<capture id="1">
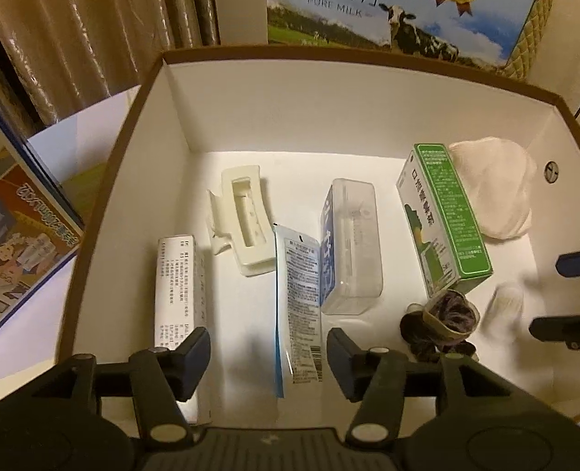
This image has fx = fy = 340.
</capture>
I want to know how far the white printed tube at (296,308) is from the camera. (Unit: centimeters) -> 22.3
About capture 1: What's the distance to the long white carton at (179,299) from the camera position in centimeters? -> 20.9
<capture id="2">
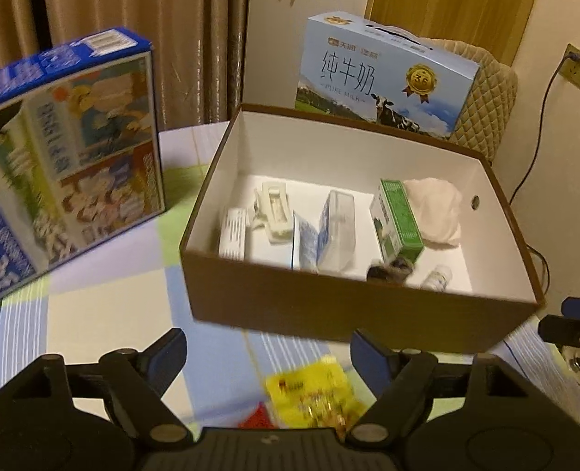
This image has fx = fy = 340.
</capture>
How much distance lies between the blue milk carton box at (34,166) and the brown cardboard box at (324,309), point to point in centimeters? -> 29.9
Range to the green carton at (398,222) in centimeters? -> 39.1
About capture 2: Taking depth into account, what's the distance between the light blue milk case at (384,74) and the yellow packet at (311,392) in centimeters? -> 44.8
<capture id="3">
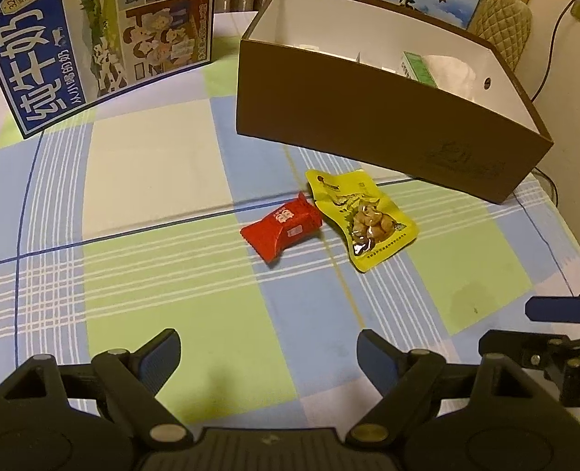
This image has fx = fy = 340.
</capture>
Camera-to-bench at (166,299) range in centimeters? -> 26.0
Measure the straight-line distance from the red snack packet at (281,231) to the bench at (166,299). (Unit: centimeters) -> 10.9
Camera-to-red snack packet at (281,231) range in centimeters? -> 28.2
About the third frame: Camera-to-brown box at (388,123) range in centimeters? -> 32.3
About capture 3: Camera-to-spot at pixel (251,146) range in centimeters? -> 36.2
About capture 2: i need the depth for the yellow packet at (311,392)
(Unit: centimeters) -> 30.1
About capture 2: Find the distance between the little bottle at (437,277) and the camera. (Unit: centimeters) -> 40.0
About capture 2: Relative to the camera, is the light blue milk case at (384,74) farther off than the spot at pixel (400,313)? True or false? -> true
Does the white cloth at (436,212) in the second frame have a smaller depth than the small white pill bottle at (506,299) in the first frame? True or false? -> false
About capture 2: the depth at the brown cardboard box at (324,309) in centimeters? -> 28.8
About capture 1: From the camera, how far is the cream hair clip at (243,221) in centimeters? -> 25.7
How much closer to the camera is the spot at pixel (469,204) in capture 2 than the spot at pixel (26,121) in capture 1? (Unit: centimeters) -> 57.0
